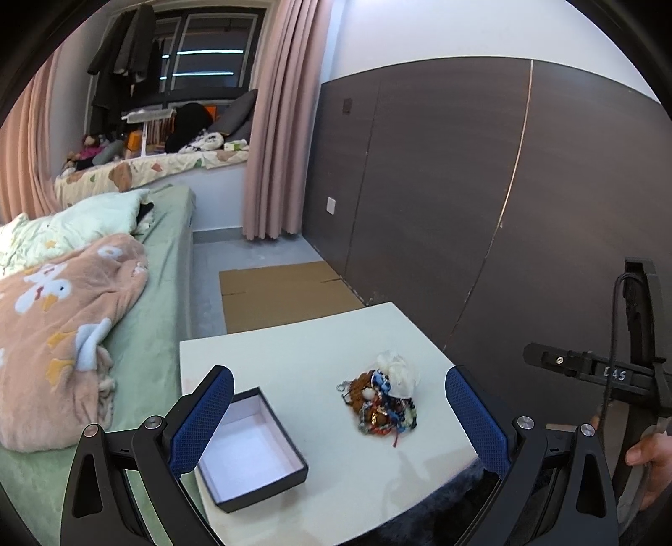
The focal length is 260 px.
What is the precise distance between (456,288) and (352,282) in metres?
0.673

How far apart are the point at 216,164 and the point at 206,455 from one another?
1664 mm

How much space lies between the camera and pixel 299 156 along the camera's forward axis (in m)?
1.516

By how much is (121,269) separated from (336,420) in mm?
603

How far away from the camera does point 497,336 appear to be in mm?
673

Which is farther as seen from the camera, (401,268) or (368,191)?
(368,191)

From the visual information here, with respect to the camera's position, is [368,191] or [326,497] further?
[368,191]

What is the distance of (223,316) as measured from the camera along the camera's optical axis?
1089 millimetres

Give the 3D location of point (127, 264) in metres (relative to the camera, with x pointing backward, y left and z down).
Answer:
(-0.488, 0.530, -0.068)

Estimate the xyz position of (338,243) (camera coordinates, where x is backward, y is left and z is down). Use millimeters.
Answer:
(-1464, 0, -274)

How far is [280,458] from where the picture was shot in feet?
0.842

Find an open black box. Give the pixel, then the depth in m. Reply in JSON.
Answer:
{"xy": [252, 452], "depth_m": 0.255}

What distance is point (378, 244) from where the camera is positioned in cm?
114.3

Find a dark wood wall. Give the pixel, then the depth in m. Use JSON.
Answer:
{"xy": [483, 189], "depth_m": 0.645}

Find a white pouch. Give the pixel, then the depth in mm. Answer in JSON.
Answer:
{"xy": [397, 372], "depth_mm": 341}

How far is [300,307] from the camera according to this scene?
1227mm

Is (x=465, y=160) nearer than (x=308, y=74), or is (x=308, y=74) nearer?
(x=465, y=160)

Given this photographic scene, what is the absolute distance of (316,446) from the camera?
0.281 meters

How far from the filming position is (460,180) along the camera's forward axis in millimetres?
709

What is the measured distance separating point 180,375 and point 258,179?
1.407m

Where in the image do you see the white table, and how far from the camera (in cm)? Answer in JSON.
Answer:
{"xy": [303, 353], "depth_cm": 41.3}
